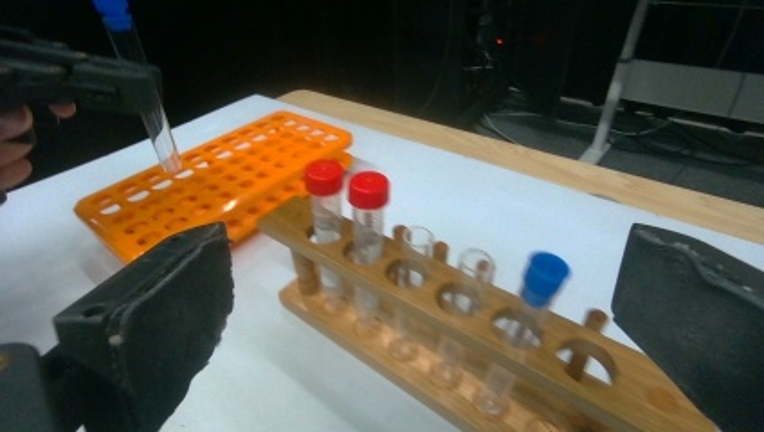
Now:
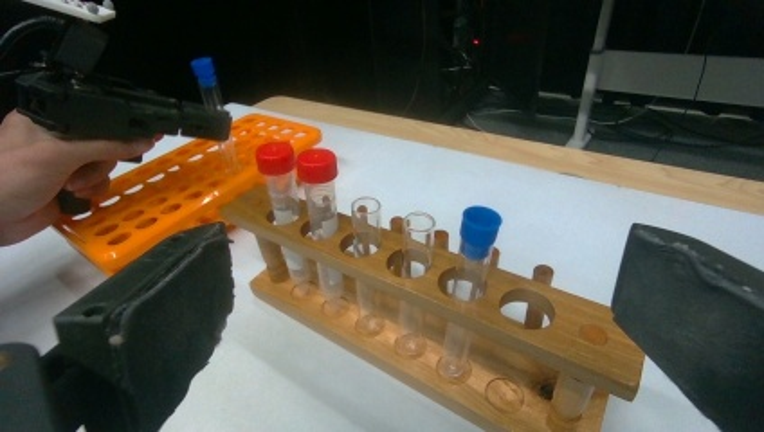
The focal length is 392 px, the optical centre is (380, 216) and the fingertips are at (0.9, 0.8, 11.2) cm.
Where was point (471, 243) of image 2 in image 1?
[533, 291]
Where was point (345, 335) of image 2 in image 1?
[377, 358]
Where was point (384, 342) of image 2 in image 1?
[418, 369]
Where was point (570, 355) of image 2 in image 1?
[637, 421]
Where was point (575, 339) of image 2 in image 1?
[642, 403]
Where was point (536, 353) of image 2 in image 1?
[594, 412]
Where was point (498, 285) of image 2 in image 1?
[555, 333]
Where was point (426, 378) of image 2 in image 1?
[461, 412]
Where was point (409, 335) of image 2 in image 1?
[444, 364]
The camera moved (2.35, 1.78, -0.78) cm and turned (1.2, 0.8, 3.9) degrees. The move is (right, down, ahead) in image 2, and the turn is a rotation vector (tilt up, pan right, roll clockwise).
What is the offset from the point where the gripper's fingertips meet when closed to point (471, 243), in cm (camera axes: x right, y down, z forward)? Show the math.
In image 1: (533, 291)
Lens distortion: small
Without the rotation = (533, 291) rotated by (-1.2, -0.8, -3.9) degrees = (532, 289)
Disparity in x = 532 - 471 = 61 px
Pixels from centre = 532 - 380 = 152 px
Depth = (focal length · move right - pixels from centre · move ahead) / disparity = (392 · 2.35 - 152 · (-0.78)) / 61 = (921.2 - (-118.56)) / 61 = 1039.76 / 61 = 17.0 cm
Right of the camera = (x - centre x) · depth / focal length = (471 - 380) · 17.0 / 392 = 3.9 cm
Down from the camera = (y - centre y) · depth / focal length = (243 - 216) · 17.0 / 392 = 1.2 cm
Offset = (right, down, depth) - fingertips = (3.9, 1.2, 17.0) - (0.9, 0.8, 11.2) = (3.0, 0.4, 5.8) cm
Between the fingers? no
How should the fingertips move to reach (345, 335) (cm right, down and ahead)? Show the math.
In image 1: (377, 358)
Lens distortion: small
Without the rotation = (377, 358) rotated by (-1.2, -0.8, -3.9) degrees = (382, 367)
Disparity in x = 382 - 345 = 37 px
Pixels from centre = 382 - 380 = 2 px
Depth = (focal length · move right - pixels from centre · move ahead) / disparity = (392 · 2.35 - 2 · (-0.78)) / 37 = (921.2 - (-1.56)) / 37 = 922.76 / 37 = 24.9 cm
Right of the camera = (x - centre x) · depth / focal length = (345 - 380) · 24.9 / 392 = -2.2 cm
Down from the camera = (y - centre y) · depth / focal length = (335 - 216) · 24.9 / 392 = 7.6 cm
Offset = (right, down, depth) - fingertips = (-2.2, 7.6, 24.9) - (0.9, 0.8, 11.2) = (-3.1, 6.8, 13.7) cm
Between the fingers? no
